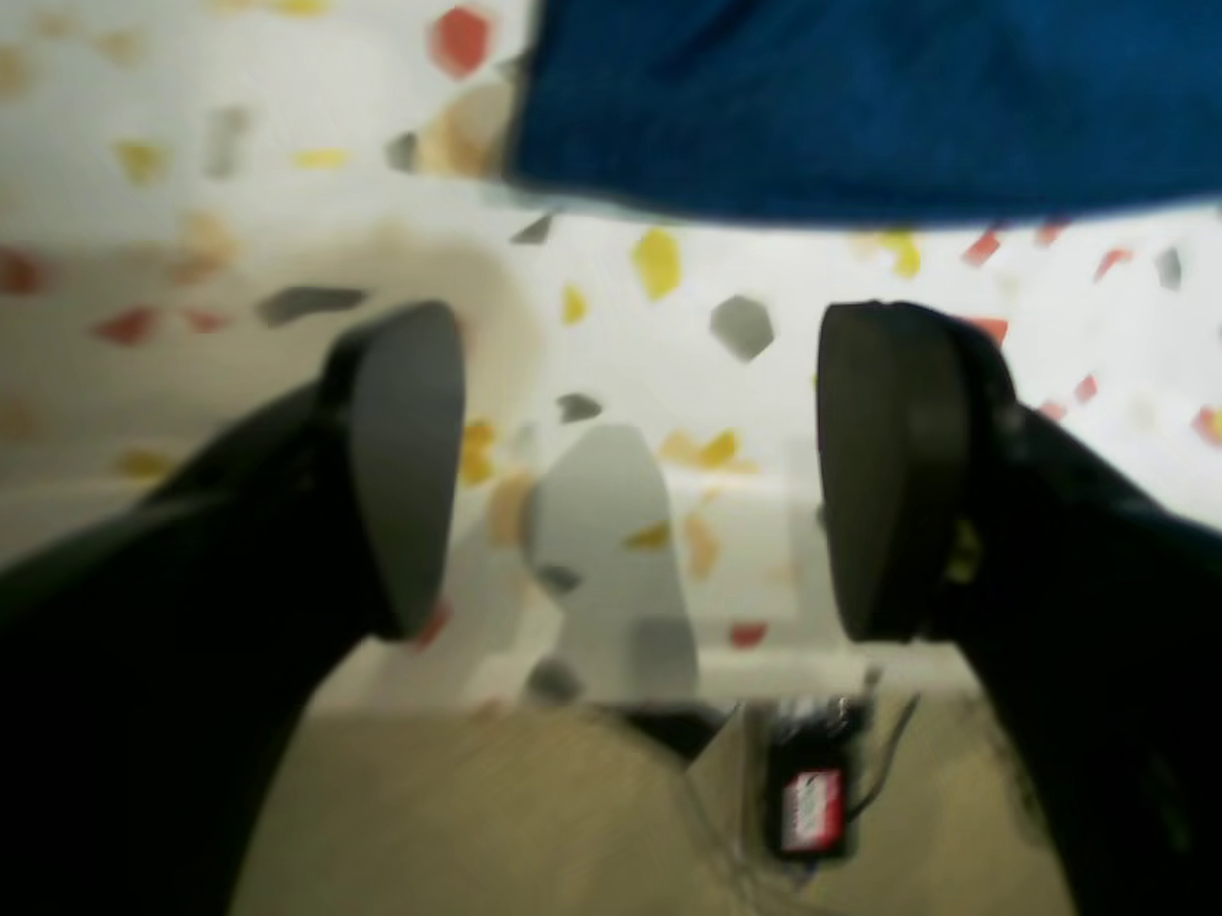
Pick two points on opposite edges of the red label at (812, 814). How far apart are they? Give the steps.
Actual size ≈ 10.5 cm
Endpoints: (812, 771), (812, 852)
Apparent size = 852 - 771 = 81 px
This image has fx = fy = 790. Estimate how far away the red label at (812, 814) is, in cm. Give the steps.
Distance from the camera = focal length * actual size / apparent size = 790 * 10.5 / 81 = 102.4 cm
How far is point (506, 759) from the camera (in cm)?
96.5
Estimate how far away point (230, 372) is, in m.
0.156
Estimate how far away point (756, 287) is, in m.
0.176
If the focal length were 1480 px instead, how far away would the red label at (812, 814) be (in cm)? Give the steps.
Distance from the camera = focal length * actual size / apparent size = 1480 * 10.5 / 81 = 191.9 cm
